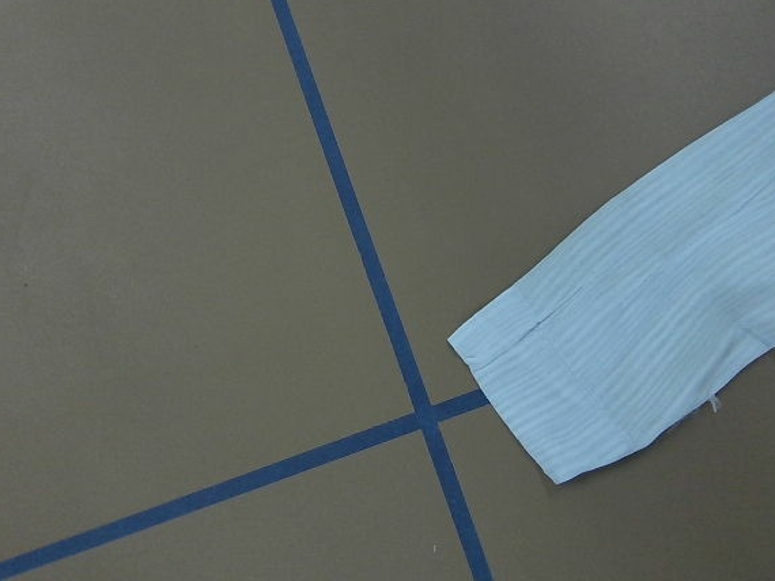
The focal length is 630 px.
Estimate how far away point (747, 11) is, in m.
0.392
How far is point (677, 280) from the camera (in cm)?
36.1
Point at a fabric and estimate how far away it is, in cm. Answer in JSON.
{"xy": [702, 268], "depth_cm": 36.1}
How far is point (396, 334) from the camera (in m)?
0.370
